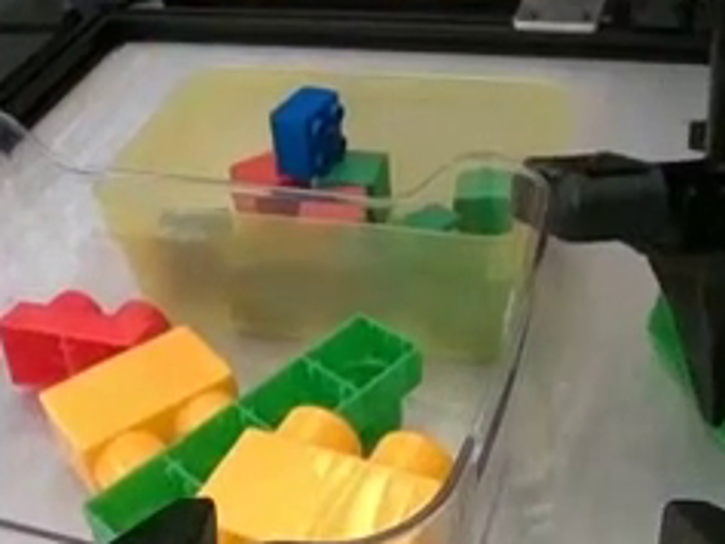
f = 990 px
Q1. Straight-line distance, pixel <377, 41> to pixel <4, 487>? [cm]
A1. 39.6 centimetres

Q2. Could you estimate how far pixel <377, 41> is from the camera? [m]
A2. 0.661 metres

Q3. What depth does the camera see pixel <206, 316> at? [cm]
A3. 43.9 centimetres

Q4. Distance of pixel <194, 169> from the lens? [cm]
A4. 48.6 centimetres

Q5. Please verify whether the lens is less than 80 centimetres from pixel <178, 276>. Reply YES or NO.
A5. YES

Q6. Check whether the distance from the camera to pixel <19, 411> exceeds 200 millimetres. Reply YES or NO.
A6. YES

